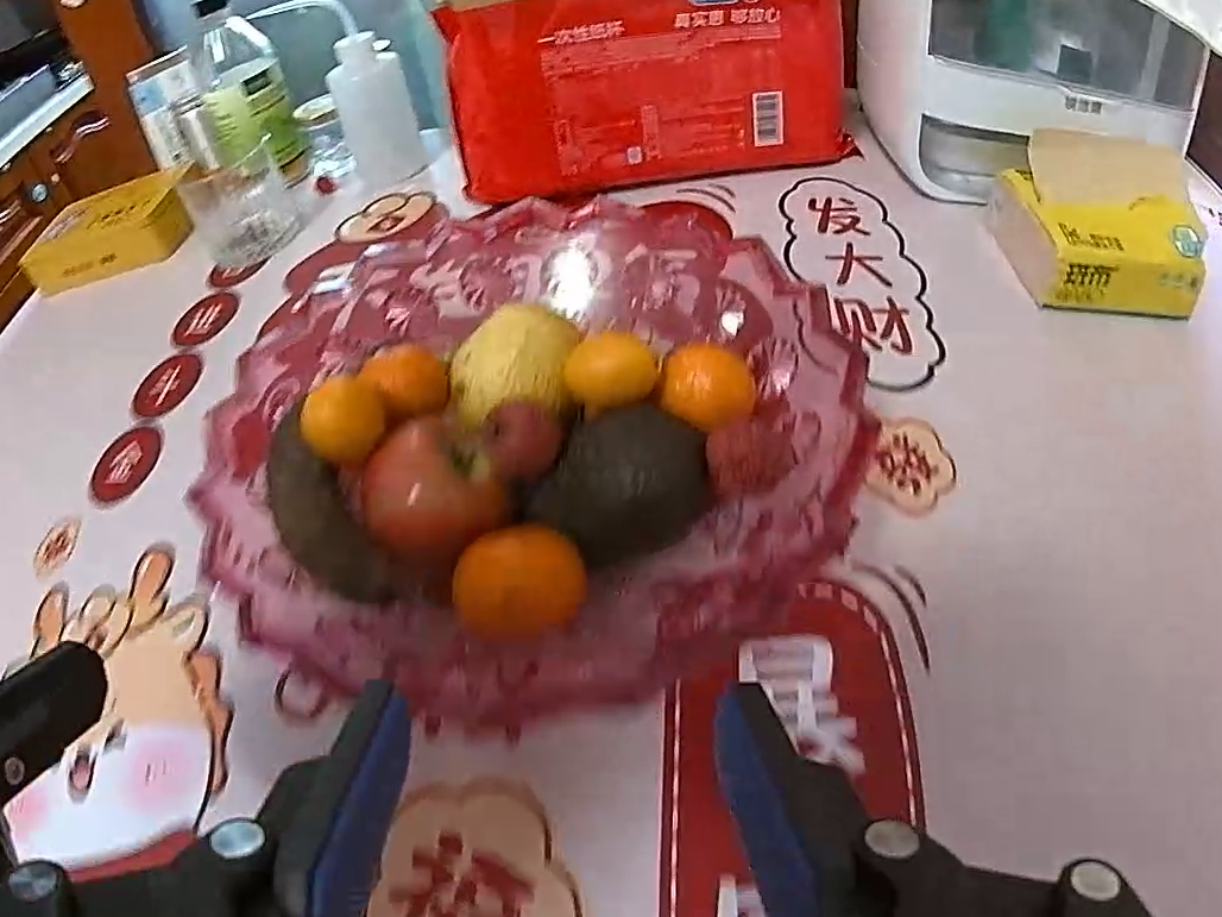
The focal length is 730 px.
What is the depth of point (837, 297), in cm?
39.0
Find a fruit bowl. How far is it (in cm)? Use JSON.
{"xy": [667, 277], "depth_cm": 34.4}
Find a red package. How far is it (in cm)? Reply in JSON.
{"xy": [700, 73], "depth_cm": 41.8}
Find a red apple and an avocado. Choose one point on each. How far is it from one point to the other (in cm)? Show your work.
Red apple: at (429, 491), depth ≈ 26.8 cm
Avocado: at (628, 487), depth ≈ 26.4 cm
Gap in the image plane ≈ 7.3 cm
Depth gap = 26.8 - 26.4 = 0.4 cm
Total distance = √(gap in the image plane² + depth gap²) = √(7.3² + 0.4²) = 7.3 cm
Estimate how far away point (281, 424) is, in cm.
29.6
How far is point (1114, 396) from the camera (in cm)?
32.1
